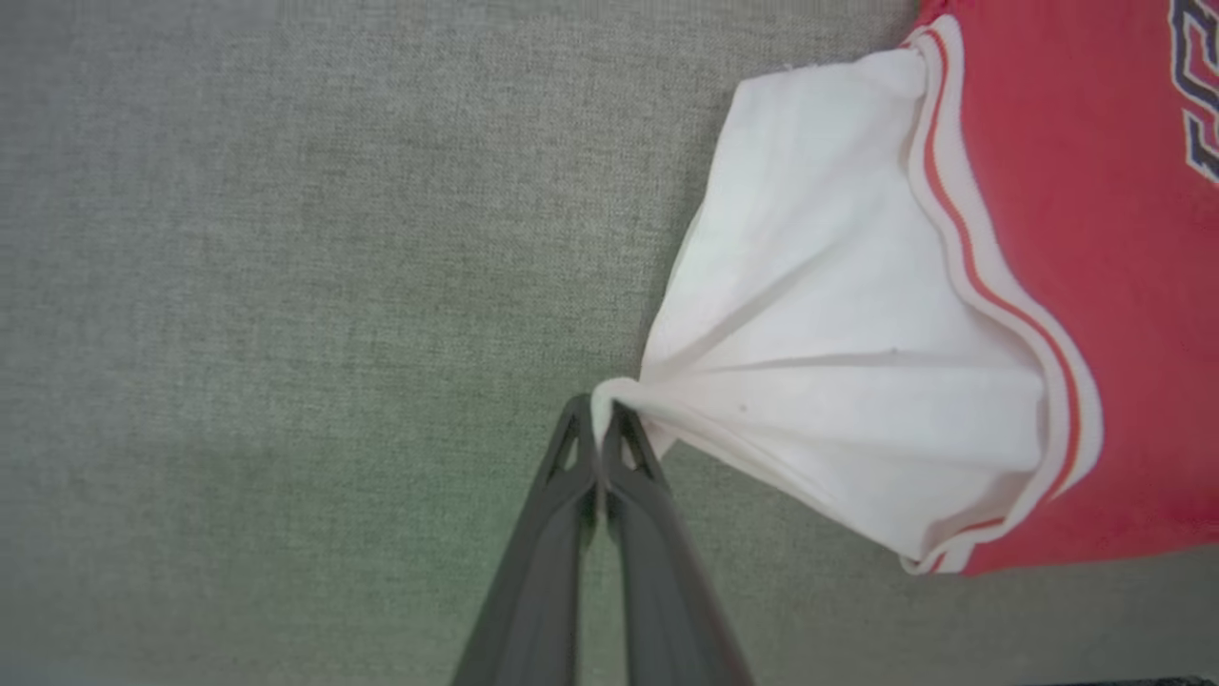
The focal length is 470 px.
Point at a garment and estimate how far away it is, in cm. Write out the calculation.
Location: (933, 351)
Opposite edges: (906, 41), (906, 564)
Apparent size = 564 - 41 = 523 px
Real size ~ 14.2 cm
Distance = focal length * real size / apparent size = 470 * 14.2 / 523 = 12.8 cm
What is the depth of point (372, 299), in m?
0.118
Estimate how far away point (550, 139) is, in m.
0.119
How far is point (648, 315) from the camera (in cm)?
11.9
